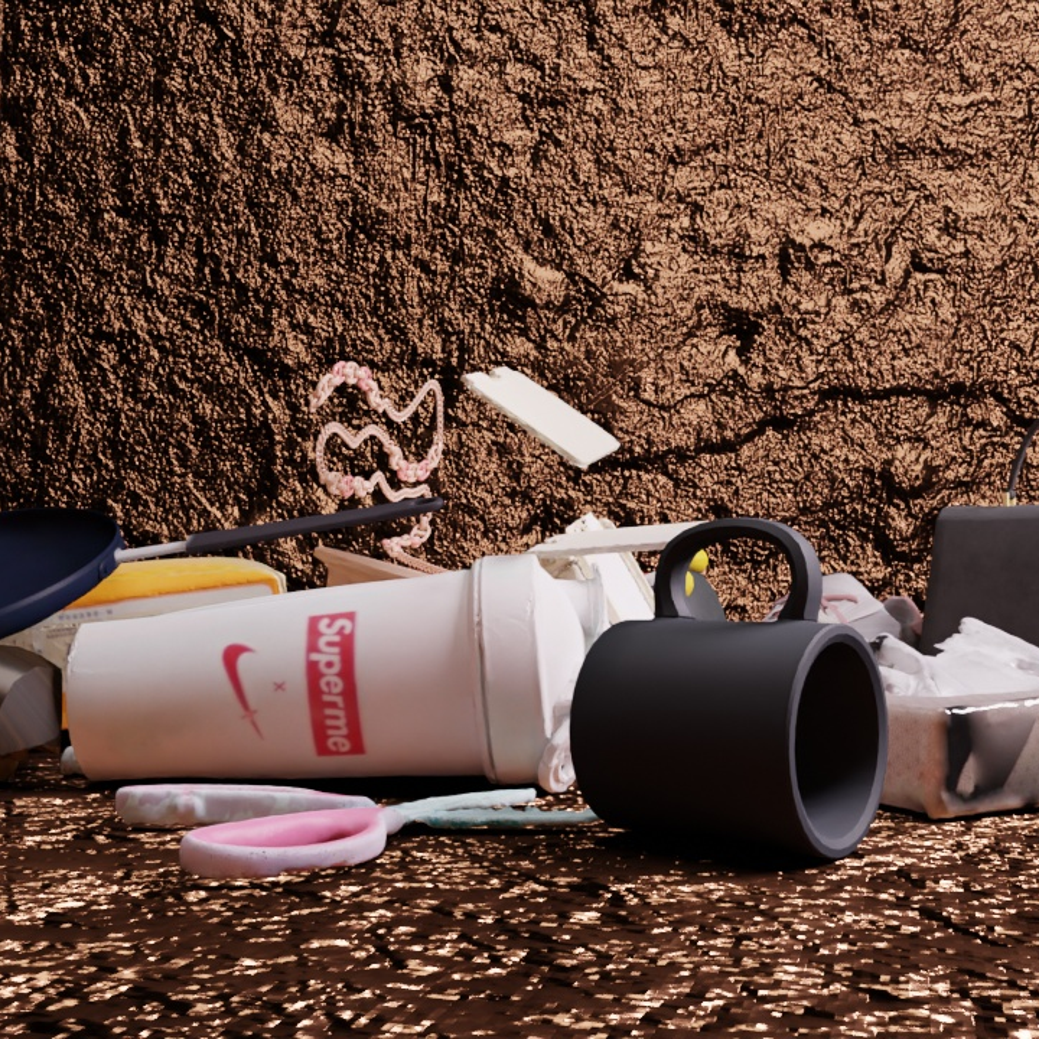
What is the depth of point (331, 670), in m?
0.504
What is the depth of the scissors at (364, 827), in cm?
45.0
